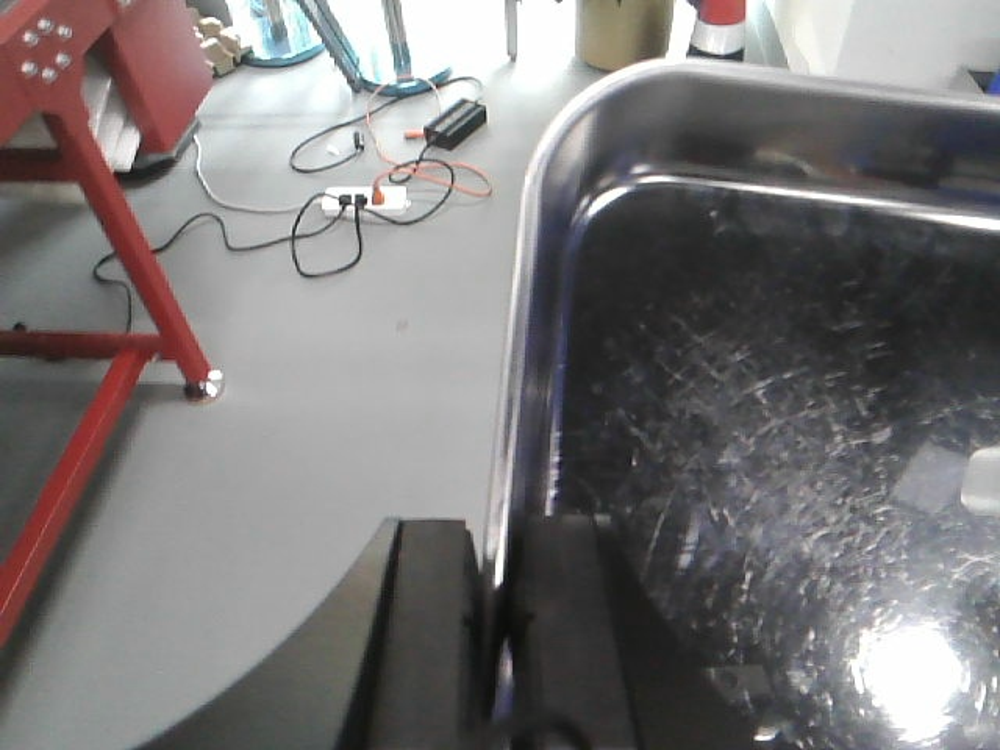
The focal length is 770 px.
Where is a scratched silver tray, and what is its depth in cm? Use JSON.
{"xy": [755, 363], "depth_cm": 20.8}
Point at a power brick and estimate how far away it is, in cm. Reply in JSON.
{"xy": [463, 117], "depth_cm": 214.5}
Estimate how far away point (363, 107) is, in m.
2.33
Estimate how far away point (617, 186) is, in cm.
22.4
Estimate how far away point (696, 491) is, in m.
0.19
